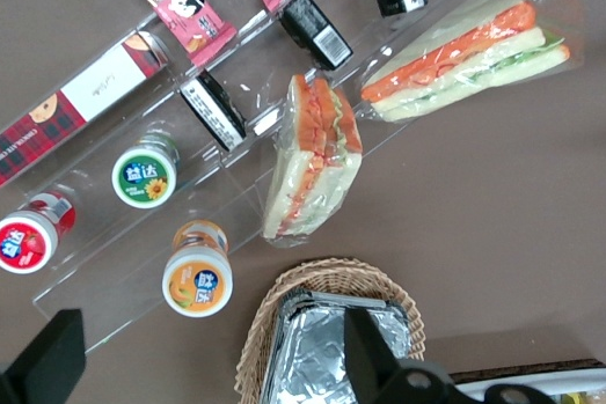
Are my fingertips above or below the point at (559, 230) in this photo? Below
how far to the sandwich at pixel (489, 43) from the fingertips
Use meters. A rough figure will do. Roughly 0.28 meters
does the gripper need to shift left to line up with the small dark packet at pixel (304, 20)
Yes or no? No
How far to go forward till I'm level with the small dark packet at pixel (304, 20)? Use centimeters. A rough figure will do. Roughly 26 centimeters
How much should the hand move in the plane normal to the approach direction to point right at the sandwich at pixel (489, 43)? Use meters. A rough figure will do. 0.18 meters right / 0.11 meters up
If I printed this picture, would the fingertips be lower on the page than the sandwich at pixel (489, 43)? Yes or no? Yes
